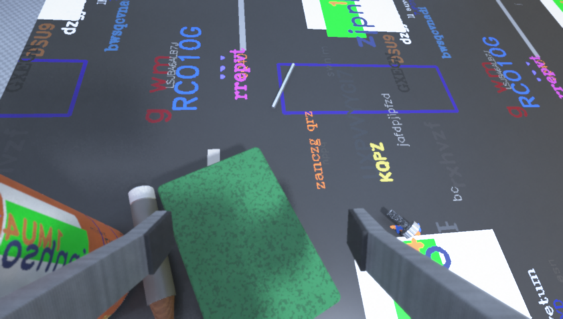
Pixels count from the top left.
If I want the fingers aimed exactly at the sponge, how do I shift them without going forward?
Approximately 1.1 cm to the left and 2.4 cm down.

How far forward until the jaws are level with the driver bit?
Roughly 14.8 cm.

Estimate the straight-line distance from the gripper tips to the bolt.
Estimated at 13.0 cm.

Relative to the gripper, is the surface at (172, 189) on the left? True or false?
True.

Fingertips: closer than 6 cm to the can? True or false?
False.

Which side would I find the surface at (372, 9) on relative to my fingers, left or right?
The answer is right.

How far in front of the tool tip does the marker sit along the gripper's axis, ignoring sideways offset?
Approx. 2.2 cm.

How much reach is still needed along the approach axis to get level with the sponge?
2.5 cm in the pointing direction.

